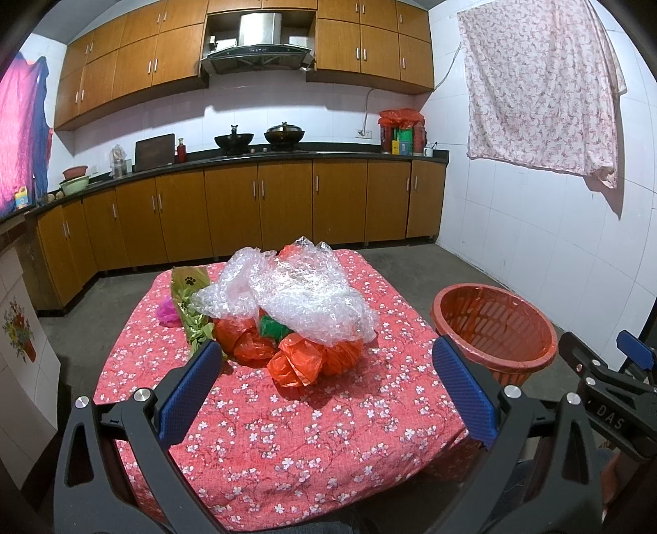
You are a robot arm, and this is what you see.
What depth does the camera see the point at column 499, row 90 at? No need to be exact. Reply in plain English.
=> Around 44 in.
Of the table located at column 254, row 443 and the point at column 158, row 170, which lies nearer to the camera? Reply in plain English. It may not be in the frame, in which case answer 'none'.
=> The nearer one is the table located at column 254, row 443.
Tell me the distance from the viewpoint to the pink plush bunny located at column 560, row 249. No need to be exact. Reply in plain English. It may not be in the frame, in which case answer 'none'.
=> none
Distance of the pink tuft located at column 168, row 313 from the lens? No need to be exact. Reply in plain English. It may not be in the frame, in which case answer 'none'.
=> Looks like 15 in.
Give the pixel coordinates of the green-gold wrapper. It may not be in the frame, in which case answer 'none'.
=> column 193, row 312
